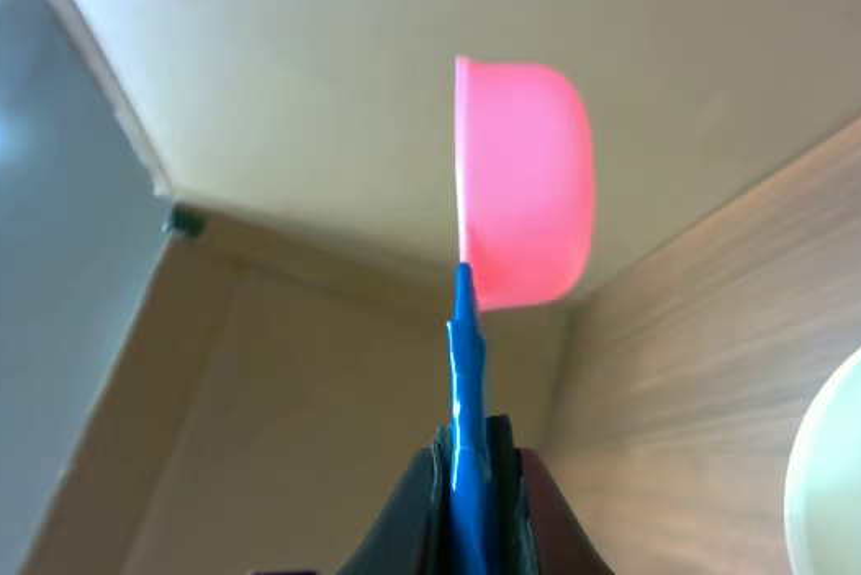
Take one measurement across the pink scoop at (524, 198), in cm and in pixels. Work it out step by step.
Physical size: about 6.7 cm
Endpoints: (524, 64), (524, 305)
Size in pixels = 305 - 64 = 241 px
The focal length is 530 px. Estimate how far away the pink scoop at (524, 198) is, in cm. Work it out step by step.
Distance = focal length * physical size / size in pixels = 530 * 6.7 / 241 = 14.7 cm
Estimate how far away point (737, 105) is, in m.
0.474
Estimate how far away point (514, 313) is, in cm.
99.5
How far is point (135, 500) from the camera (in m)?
0.802
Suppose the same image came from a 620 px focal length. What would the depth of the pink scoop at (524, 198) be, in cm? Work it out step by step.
Distance = focal length * physical size / size in pixels = 620 * 6.7 / 241 = 17.2 cm
